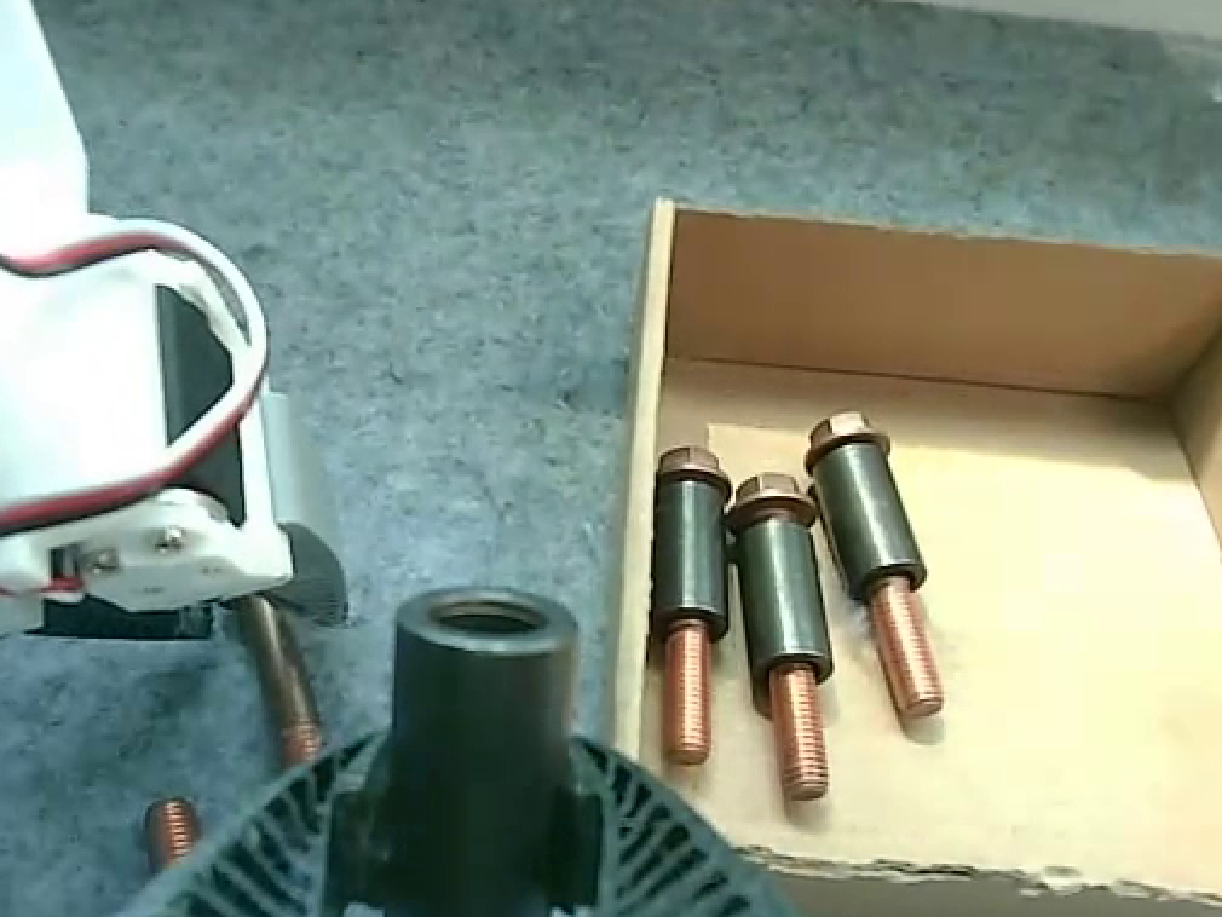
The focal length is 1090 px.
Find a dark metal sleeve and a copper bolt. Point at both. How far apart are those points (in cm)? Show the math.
Dark metal sleeve: at (855, 482), depth ≈ 25.4 cm
Copper bolt: at (898, 625), depth ≈ 24.0 cm
Gap across the image ≈ 3.3 cm
Depth gap = 25.4 - 24.0 = 1.4 cm
Straight-line distance = √(gap across the image² + depth gap²) = √(3.3² + 1.4²) = 3.6 cm
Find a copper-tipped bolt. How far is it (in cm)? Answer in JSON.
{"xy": [688, 615], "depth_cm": 23.5}
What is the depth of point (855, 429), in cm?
25.9
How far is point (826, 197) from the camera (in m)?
0.342
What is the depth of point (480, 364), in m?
0.296
